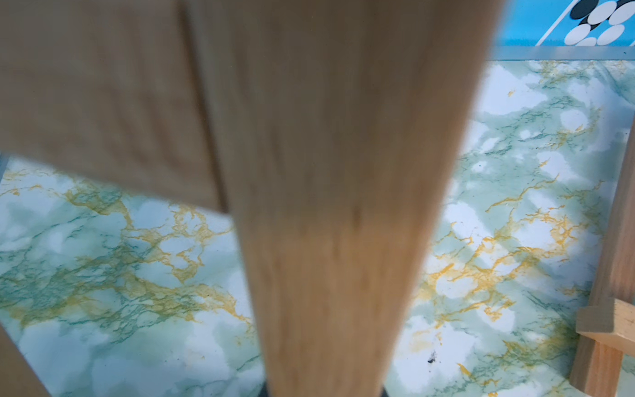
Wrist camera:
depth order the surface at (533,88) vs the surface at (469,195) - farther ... surface at (533,88)
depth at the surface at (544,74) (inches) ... 12.3
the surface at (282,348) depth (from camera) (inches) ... 2.0
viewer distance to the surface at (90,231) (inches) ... 8.8
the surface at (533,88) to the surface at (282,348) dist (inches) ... 14.0
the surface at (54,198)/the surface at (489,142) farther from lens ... surface at (489,142)
